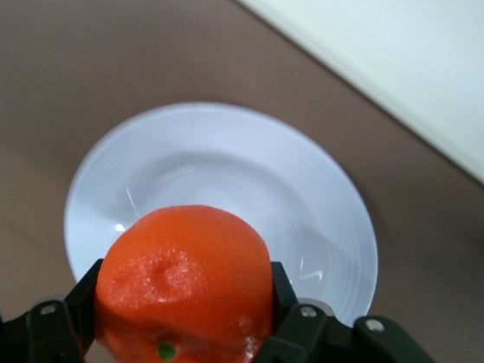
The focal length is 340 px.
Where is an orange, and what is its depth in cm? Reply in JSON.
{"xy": [185, 287], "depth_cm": 11.2}
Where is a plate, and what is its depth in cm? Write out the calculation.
Position in the image: (231, 158)
Endpoints: (74, 178), (373, 228)
Span in the image = √((373 - 74)² + (228 - 178)²) = 303 px
Physical span ≈ 19.9 cm
Depth = focal length × physical span / span in the image = 340 × 19.9 / 303 = 22.3 cm
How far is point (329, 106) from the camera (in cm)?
21.7
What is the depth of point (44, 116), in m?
0.264
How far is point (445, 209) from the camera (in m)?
0.217
